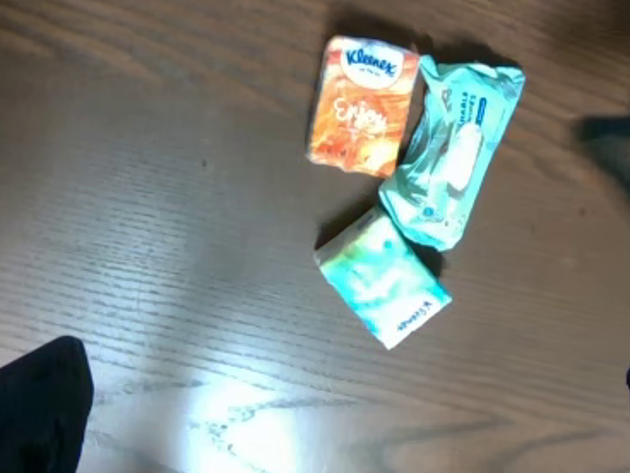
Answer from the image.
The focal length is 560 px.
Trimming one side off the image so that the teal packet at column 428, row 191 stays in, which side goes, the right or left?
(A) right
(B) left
B

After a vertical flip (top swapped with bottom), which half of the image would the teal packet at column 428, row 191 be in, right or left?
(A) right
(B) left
A

